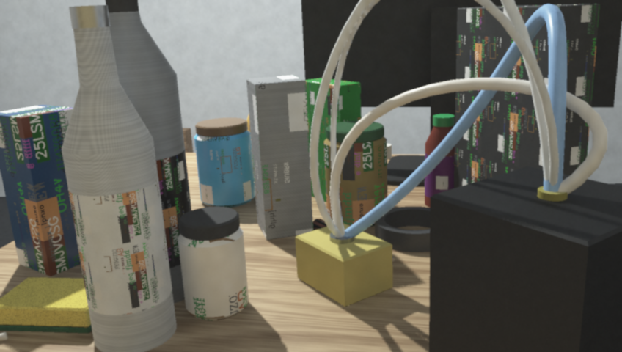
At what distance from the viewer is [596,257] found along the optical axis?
1.111 ft

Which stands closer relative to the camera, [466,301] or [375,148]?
[466,301]

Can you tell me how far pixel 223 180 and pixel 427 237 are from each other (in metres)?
0.33

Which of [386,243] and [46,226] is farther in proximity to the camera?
[46,226]

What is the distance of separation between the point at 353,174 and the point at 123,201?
35.3 centimetres

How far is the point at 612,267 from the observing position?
35.2 centimetres

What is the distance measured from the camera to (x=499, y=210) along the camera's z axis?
0.39 metres

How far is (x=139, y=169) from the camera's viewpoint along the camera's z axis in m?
0.50

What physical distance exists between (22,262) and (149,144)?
339mm

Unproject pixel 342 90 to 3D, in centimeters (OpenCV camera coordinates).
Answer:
(4.4, -12.0, 83.1)

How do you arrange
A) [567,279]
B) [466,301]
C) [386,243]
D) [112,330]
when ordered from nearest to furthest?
[567,279] → [466,301] → [112,330] → [386,243]

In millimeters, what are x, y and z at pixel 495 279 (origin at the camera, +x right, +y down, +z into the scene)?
(122, 68, 391)

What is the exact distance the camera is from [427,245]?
2.342 feet

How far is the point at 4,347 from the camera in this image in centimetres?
55.3

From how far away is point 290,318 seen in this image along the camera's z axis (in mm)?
579

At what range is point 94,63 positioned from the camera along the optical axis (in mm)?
482

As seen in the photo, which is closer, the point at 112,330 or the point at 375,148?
the point at 112,330

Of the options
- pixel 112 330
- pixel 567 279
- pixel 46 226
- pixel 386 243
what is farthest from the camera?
pixel 46 226

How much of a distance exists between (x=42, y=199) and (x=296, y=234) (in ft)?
1.02

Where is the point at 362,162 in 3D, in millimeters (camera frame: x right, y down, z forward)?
(67, -18, 771)

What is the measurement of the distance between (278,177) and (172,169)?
193 millimetres

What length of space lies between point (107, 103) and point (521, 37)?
323 mm

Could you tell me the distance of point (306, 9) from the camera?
1.02 m
